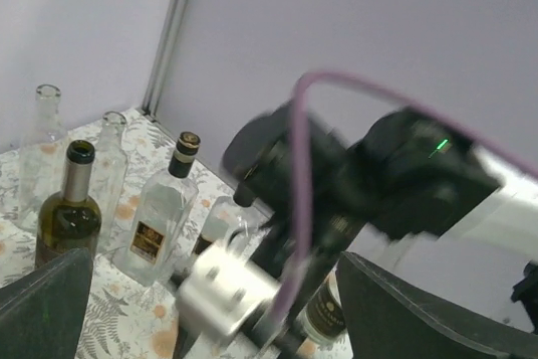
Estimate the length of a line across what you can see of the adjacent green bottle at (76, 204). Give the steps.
Physical size ≈ 6.2 cm
Opposite edges: (43, 202), (98, 206)
Size in the image = √((98 - 43)² + (206 - 202)²) = 55 px
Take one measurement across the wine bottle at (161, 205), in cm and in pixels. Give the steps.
Physical size ≈ 6.8 cm
Opposite edges: (141, 196), (186, 217)
Size in the image = √((186 - 141)² + (217 - 196)²) = 50 px
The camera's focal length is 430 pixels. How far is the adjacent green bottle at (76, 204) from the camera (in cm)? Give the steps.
Distance = focal length × physical size / size in the image = 430 × 6.2 / 55 = 48.5 cm
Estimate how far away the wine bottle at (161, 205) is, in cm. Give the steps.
Distance = focal length × physical size / size in the image = 430 × 6.8 / 50 = 58.5 cm
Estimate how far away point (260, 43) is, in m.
0.841
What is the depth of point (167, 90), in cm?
103.0
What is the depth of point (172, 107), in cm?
104.3
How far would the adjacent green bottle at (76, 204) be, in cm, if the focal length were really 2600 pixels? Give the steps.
Distance = focal length × physical size / size in the image = 2600 × 6.2 / 55 = 293.1 cm
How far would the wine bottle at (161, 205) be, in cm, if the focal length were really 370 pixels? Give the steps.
Distance = focal length × physical size / size in the image = 370 × 6.8 / 50 = 50.3 cm
